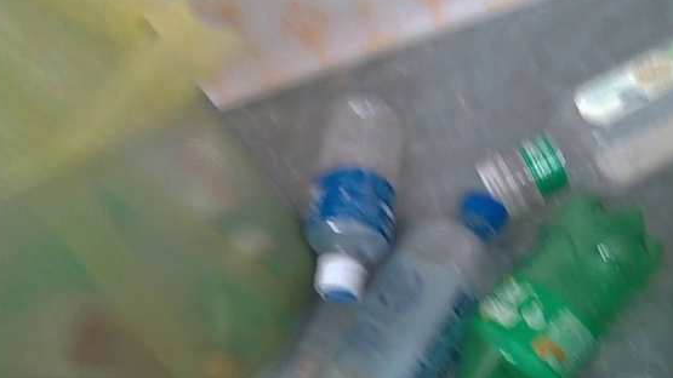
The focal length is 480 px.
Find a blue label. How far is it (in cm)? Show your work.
Position in the image: (348, 193)
Opposite edges: (313, 190), (392, 209)
Size in pixels = sqrt((392 - 313)^2 + (209 - 190)^2) = 81 px
Physical size ≈ 5.9 cm
Distance from the camera = focal length * physical size / size in pixels = 480 * 5.9 / 81 = 35.0 cm
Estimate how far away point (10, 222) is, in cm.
17.6
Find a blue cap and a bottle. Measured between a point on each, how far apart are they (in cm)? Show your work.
Blue cap: pixel (483, 213), depth ≈ 29.8 cm
Bottle: pixel (351, 219), depth ≈ 32.4 cm
Gap across the image ≈ 8.4 cm
Depth gap = 32.4 - 29.8 = 2.6 cm
Total distance = sqrt(gap across the image^2 + depth gap^2) = sqrt(8.4^2 + 2.6^2) = 8.8 cm
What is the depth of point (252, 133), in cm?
52.7
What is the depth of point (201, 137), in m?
0.261
